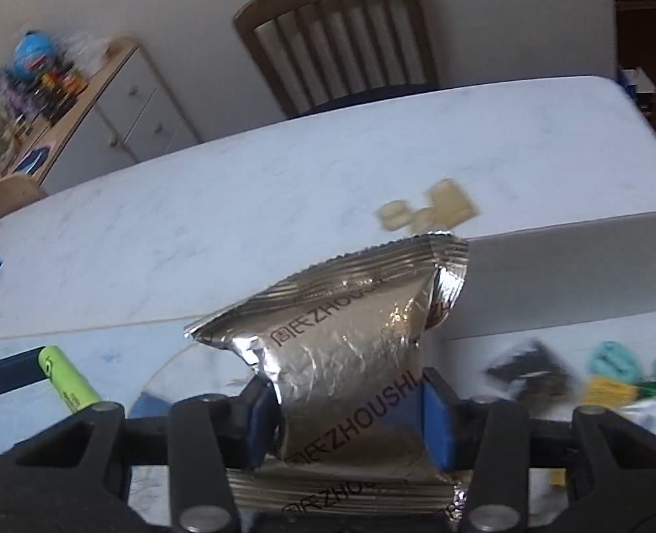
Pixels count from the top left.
Operator: Is it the case that the spot at pixel (349, 357) lies farther from the camera than the spot at pixel (51, 507)?
Robot: Yep.
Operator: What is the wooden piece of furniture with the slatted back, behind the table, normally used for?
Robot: Sitting on
Operator: Which has the larger depth value, the spot at pixel (312, 332) or the spot at pixel (390, 166)?
Robot: The spot at pixel (390, 166).
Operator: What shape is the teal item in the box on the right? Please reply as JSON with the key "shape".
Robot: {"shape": "round"}
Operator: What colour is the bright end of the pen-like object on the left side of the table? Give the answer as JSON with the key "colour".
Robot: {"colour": "lime green"}
Operator: What's farther from the viewpoint: the spot at pixel (366, 177) or the spot at pixel (272, 32)?
Robot: The spot at pixel (272, 32).
Operator: Give the depth of the crumpled silver foil packet at (343, 335) relative to the camera. Answer in cm.
Robot: 12.7 centimeters.
